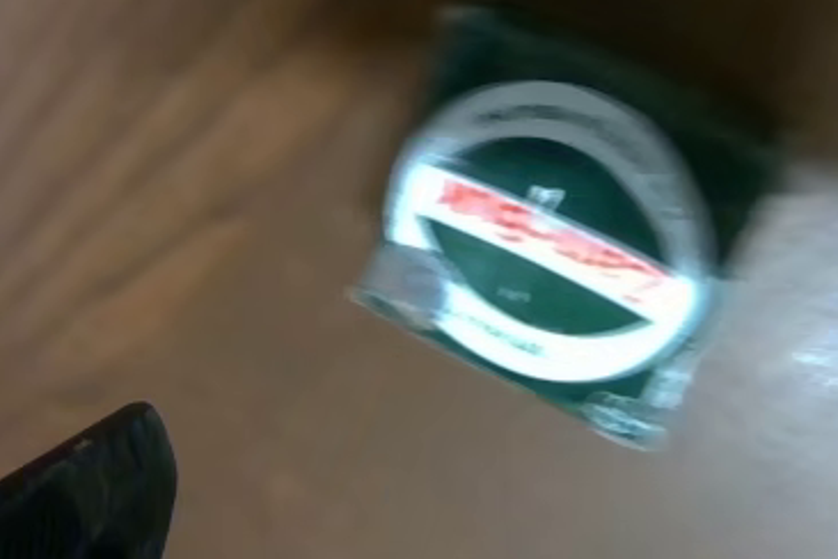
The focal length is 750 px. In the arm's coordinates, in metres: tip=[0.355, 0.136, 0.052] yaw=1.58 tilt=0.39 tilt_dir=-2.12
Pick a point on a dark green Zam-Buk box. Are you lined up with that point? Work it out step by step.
Dark green Zam-Buk box: pixel (578, 184)
Going straight down, the gripper lands at: (603, 330)
Gap right in the image ≈ -0.005 m
Gap up in the image ≈ 0.027 m
Image right, in the arm's axes = (cos(yaw), sin(yaw)) = (cos(1.58), sin(1.58)) = (-0.009, 1.000)
Image up, in the arm's axes = (-sin(yaw), cos(yaw)) = (-1.000, -0.009)
Move = gap right × image right + gap up × image up = -0.005 × (-0.009, 1.000) + 0.027 × (-1.000, -0.009) = (-0.027, -0.005) m
Goal = tip + move = (0.355, 0.136) + (-0.027, -0.005) = (0.328, 0.131) m
Distance to move = √((-0.027)² + (-0.005)²) = 0.027 m
Lined up (within 0.02 m)? 0.027 ≥ 0.02, so no
